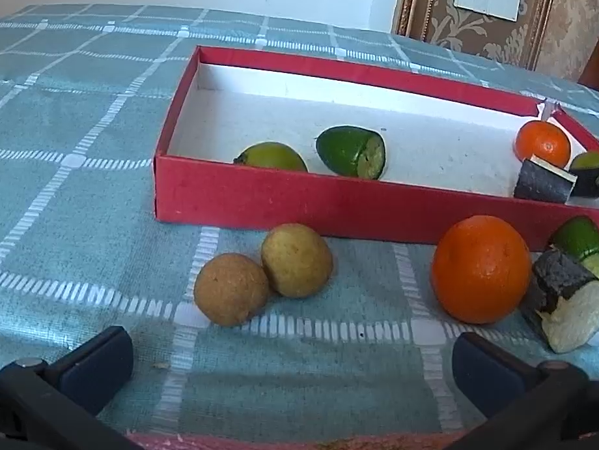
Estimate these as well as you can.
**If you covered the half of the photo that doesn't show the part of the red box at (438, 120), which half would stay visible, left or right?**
Right.

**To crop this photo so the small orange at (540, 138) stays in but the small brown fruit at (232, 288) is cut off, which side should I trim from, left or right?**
Left.

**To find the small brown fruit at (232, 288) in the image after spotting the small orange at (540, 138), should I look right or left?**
Left.

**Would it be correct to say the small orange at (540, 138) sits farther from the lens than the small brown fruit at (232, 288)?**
Yes.

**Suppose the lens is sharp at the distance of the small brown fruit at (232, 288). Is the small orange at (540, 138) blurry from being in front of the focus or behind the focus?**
Behind the focus.

